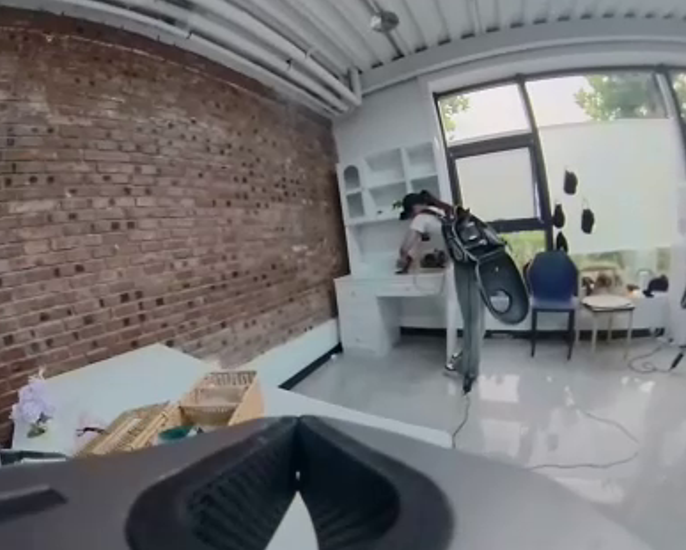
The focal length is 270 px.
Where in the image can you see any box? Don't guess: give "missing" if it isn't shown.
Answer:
(174,414)
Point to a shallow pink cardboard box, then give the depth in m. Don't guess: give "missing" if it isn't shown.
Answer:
missing
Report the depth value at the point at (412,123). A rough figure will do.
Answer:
2.5 meters
